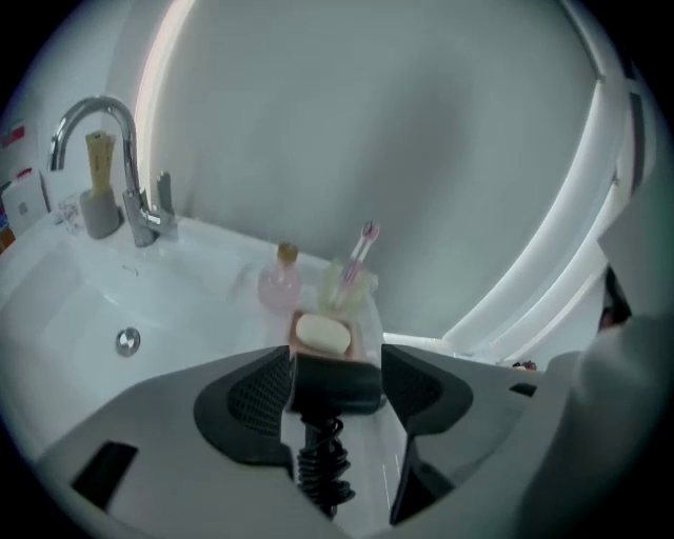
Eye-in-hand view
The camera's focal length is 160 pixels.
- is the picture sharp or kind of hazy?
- kind of hazy and soft
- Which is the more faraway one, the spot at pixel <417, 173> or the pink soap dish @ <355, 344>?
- the spot at pixel <417, 173>
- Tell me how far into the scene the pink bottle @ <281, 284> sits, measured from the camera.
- around 25.2 cm
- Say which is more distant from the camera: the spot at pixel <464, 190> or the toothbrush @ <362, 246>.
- the spot at pixel <464, 190>
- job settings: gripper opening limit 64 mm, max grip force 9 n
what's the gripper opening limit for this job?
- the gripper opening limit is 64 mm.
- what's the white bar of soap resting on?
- a pinkish-brown soap dish
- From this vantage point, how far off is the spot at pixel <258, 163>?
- around 32.3 cm
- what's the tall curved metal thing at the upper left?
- it's a chrome faucet.
